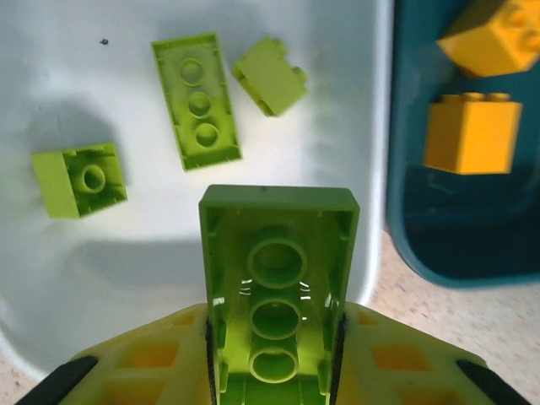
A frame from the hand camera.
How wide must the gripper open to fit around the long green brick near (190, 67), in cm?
about 3.1 cm
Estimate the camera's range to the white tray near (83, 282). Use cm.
about 17.9 cm
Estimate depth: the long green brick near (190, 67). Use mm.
about 161 mm
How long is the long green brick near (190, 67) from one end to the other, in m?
about 0.062 m
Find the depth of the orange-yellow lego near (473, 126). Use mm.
about 175 mm
